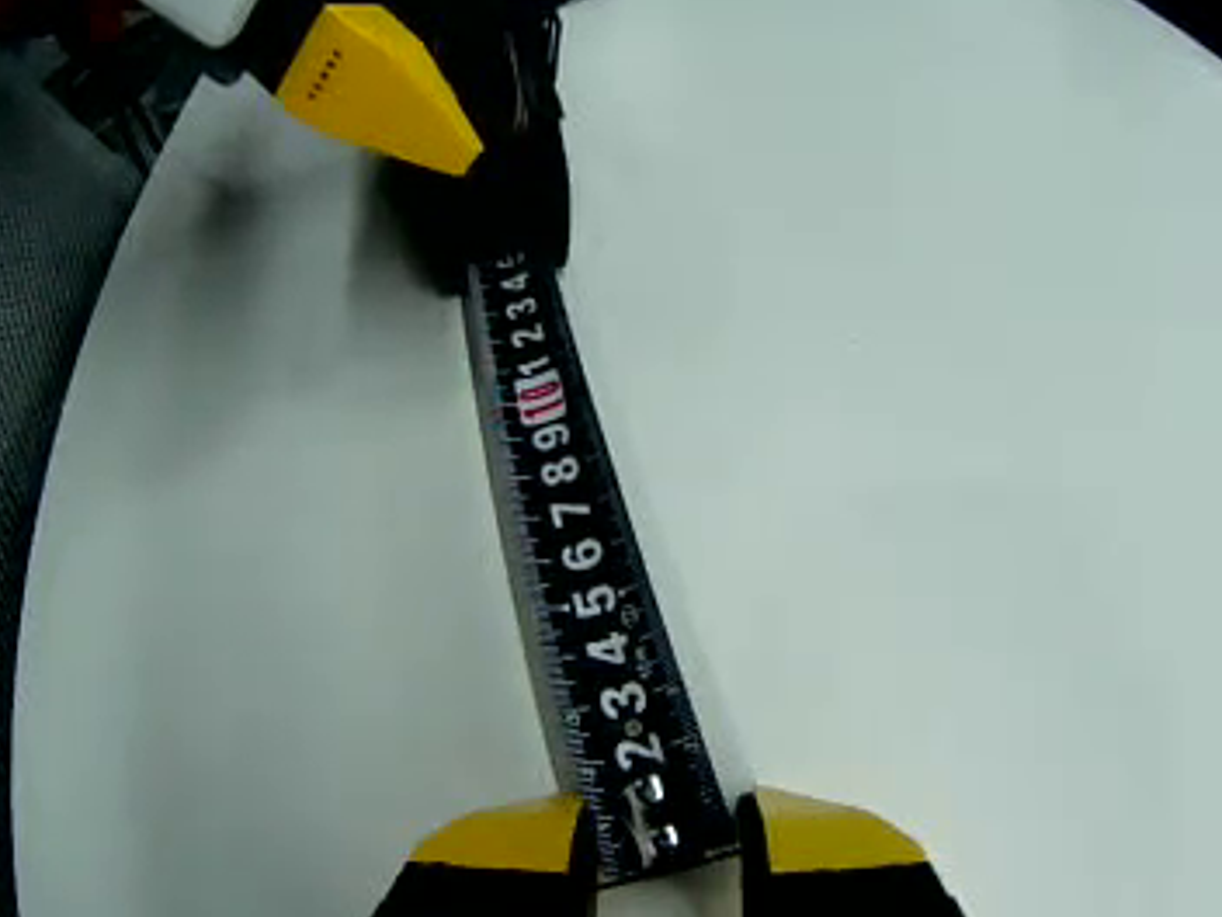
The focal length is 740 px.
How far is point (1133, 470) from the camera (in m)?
0.16
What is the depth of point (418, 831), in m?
0.12
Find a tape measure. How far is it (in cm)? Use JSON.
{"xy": [623, 727], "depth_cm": 12.2}
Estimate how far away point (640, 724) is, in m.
0.12
